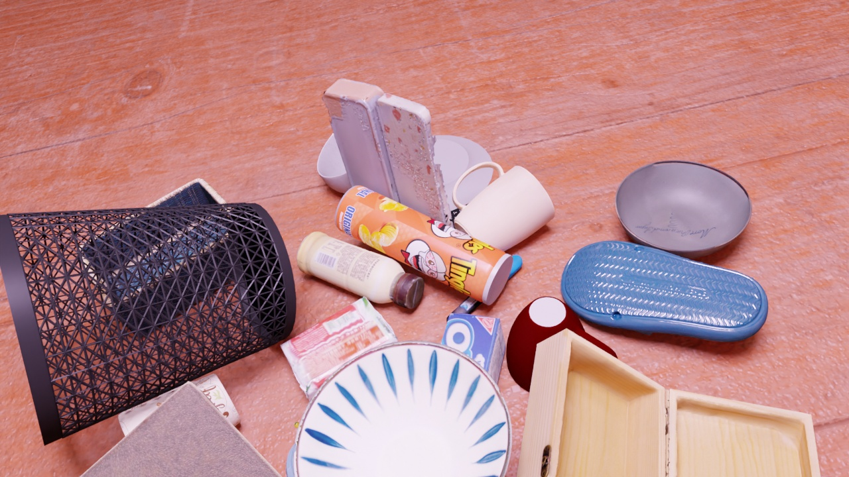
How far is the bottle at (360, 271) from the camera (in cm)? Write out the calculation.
Edge pixels: (300, 244), (422, 297)
Real span ≈ 16.2 cm
Span in the image = sqrt((422 - 300)^2 + (297 - 244)^2) = 133 px
Focal length ≈ 610 px
Depth = focal length * real span / span in the image = 610 * 16.2 / 133 = 74.3 cm
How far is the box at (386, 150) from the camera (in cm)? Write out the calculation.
Edge pixels: (334, 83), (450, 222)
Real span ≈ 21.9 cm
Span in the image = sqrt((450 - 334)^2 + (222 - 83)^2) = 181 px
Depth = focal length * real span / span in the image = 610 * 21.9 / 181 = 73.8 cm
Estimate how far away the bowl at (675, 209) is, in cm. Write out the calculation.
Edge pixels: (615, 208), (751, 208)
Real span ≈ 16.0 cm
Span in the image = 751 - 615 = 136 px
Depth = focal length * real span / span in the image = 610 * 16.0 / 136 = 71.8 cm
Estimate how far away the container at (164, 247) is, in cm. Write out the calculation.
Edge pixels: (91, 276), (221, 200)
Real span ≈ 19.8 cm
Span in the image = sqrt((221 - 91)^2 + (276 - 200)^2) = 151 px
Depth = focal length * real span / span in the image = 610 * 19.8 / 151 = 80.0 cm
